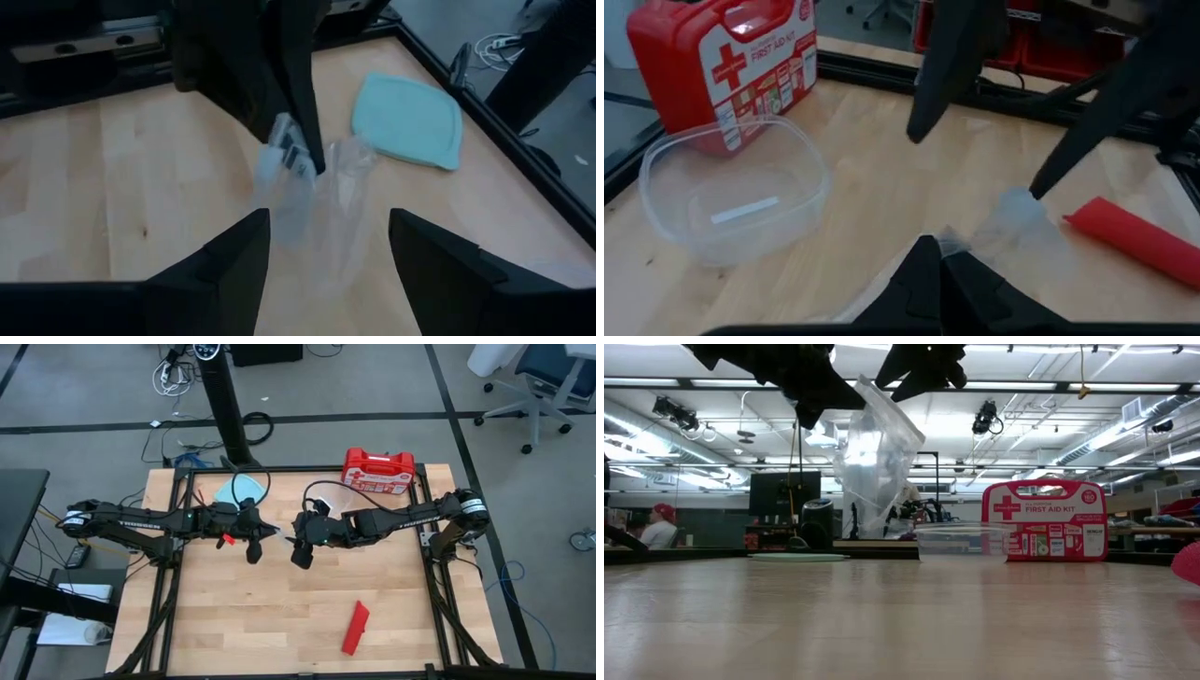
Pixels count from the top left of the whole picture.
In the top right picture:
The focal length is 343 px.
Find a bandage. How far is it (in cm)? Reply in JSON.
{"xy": [1148, 244], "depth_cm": 37.6}
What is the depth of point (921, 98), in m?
0.12
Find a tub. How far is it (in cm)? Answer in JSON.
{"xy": [731, 202], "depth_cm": 38.9}
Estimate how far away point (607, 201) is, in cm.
36.7
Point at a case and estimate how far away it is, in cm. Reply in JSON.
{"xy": [726, 59], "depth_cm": 37.5}
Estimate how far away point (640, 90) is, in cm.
191.6
